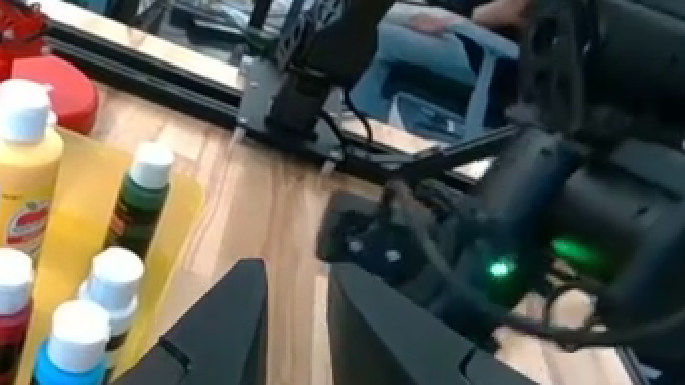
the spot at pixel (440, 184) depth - 0.788 m
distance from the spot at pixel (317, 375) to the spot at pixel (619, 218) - 0.261 m
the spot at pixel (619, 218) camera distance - 0.292 m
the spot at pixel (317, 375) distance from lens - 0.480 m
